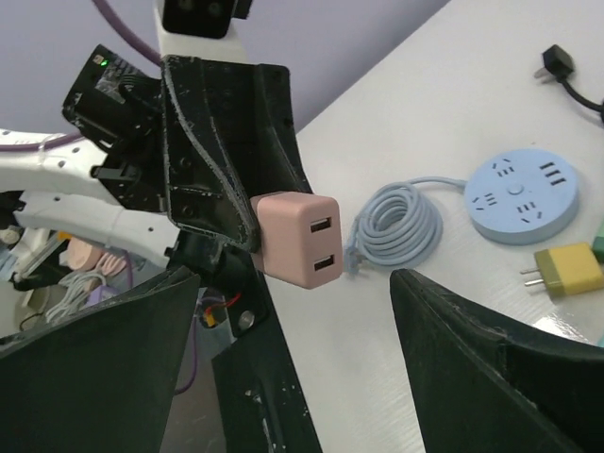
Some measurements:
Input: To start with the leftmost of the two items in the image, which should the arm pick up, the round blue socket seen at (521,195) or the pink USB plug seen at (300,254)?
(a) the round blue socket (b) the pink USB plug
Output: b
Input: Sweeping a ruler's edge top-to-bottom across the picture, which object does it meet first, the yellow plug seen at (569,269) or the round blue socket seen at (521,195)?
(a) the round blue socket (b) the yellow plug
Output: a
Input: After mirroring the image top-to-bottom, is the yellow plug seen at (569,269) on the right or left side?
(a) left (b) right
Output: b
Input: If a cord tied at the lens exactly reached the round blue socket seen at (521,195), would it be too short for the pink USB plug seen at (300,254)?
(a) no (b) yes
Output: a
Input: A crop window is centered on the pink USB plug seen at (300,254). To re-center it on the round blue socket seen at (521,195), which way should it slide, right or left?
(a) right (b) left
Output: a
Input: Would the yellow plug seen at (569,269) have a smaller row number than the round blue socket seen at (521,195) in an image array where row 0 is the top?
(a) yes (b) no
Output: b
